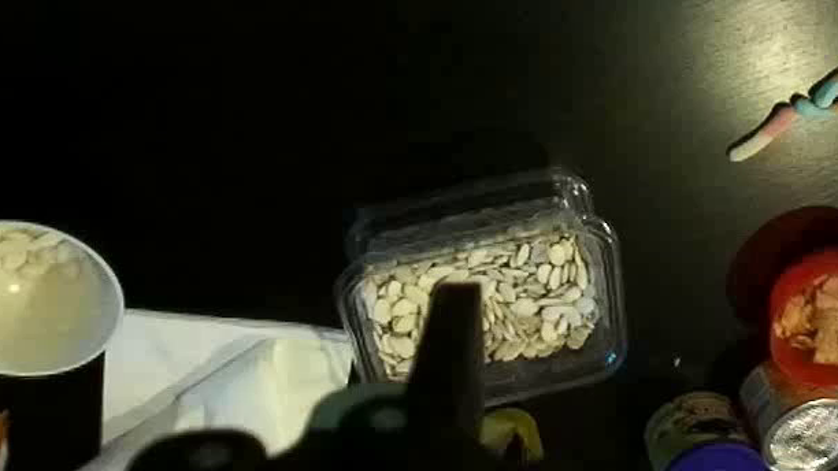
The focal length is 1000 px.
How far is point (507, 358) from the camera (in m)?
0.706
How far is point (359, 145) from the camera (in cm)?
65.3
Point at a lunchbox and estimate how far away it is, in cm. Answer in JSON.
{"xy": [534, 306], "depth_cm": 69.8}
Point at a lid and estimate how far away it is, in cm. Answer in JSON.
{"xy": [460, 208], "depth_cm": 68.1}
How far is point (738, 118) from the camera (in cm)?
69.8
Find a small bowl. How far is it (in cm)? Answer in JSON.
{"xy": [14, 297], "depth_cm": 63.3}
